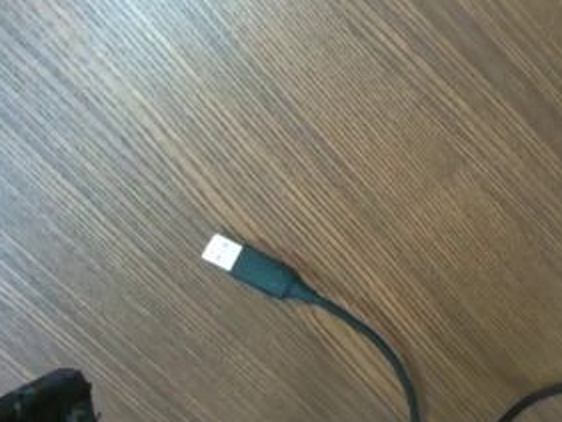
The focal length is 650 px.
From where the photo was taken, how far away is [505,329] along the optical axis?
0.956 ft

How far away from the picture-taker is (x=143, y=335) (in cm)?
29.7

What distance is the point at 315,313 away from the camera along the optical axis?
29.4cm

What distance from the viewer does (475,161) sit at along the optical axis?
283 millimetres

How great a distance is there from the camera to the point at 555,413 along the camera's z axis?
295 mm

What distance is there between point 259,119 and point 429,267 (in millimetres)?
100

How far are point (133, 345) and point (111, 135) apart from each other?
90 millimetres

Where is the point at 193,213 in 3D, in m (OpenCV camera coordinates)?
(-0.036, 0.001, 0.291)

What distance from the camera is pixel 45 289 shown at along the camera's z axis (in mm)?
296

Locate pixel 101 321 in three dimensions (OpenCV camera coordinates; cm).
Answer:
(-7.4, 4.6, 29.7)

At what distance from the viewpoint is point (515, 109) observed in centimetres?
28.0

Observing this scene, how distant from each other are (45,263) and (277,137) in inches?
4.30

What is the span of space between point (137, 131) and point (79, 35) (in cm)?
4.5

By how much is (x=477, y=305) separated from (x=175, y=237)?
13.7 cm

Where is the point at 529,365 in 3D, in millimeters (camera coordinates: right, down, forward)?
(116, 73, 293)

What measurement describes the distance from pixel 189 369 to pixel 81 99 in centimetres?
12.3

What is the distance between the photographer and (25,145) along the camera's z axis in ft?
0.950

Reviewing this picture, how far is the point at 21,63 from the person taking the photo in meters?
0.286
